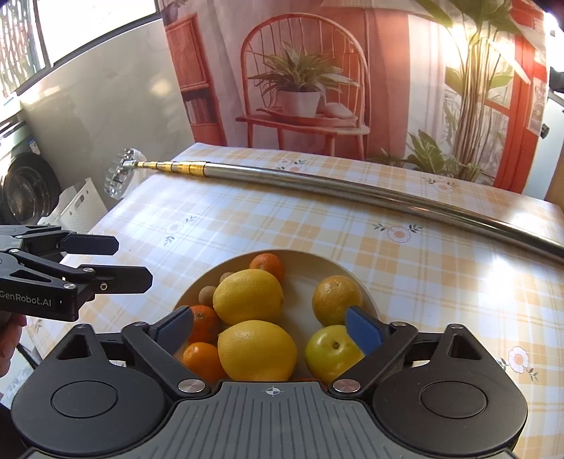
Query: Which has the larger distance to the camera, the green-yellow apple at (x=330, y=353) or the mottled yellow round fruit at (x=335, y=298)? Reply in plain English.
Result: the mottled yellow round fruit
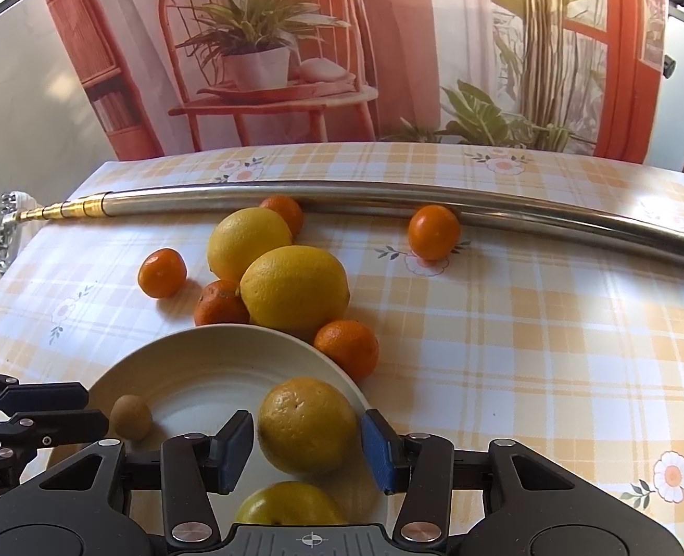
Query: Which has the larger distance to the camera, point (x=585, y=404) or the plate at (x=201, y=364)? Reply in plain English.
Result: the plate at (x=201, y=364)
